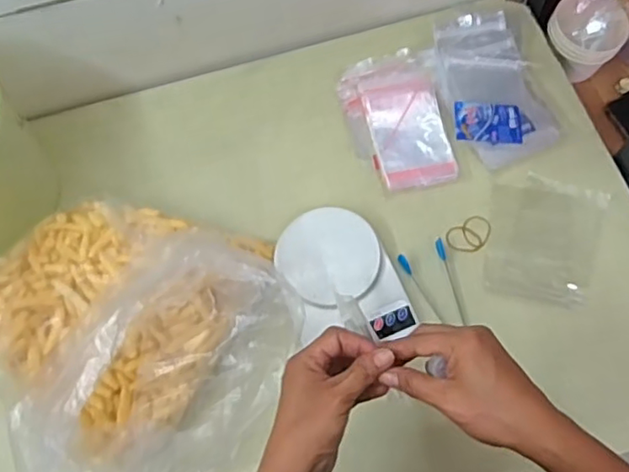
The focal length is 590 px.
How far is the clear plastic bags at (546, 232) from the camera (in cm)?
70.8
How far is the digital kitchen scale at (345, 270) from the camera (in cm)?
67.9
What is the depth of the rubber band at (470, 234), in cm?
71.4
